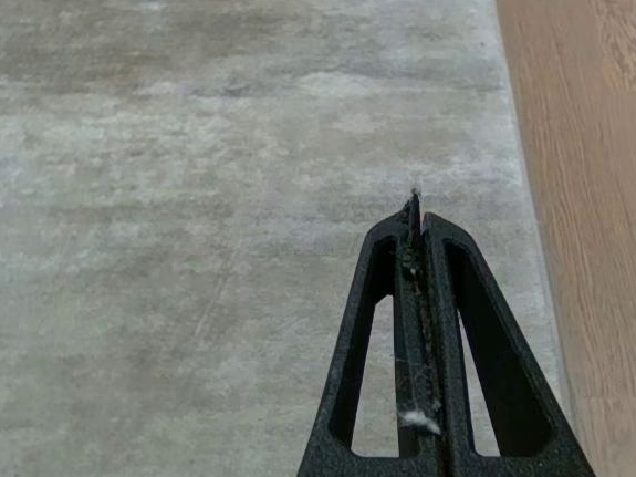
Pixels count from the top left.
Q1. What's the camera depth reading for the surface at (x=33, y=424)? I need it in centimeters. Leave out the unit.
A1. 87.3

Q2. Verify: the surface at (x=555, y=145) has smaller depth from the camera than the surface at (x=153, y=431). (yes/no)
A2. No

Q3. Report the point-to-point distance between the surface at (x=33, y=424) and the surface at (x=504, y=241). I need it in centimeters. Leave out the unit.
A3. 66.3

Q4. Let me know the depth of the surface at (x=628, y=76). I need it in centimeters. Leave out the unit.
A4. 127.3

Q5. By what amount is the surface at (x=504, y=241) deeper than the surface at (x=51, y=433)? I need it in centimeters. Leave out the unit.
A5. 15.0

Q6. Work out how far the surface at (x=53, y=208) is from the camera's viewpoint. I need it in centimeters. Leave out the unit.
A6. 112.8

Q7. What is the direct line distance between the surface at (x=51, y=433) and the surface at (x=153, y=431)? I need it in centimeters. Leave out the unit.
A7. 12.4

